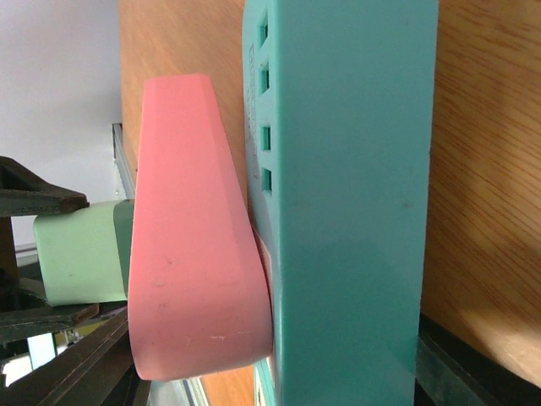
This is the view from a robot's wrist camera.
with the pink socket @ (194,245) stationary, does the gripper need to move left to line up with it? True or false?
true

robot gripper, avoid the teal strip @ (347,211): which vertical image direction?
down

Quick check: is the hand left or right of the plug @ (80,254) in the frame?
right

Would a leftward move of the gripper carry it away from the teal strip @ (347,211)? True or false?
true

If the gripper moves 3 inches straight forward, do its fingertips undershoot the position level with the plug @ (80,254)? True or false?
false

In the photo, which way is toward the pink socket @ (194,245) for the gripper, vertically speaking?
up

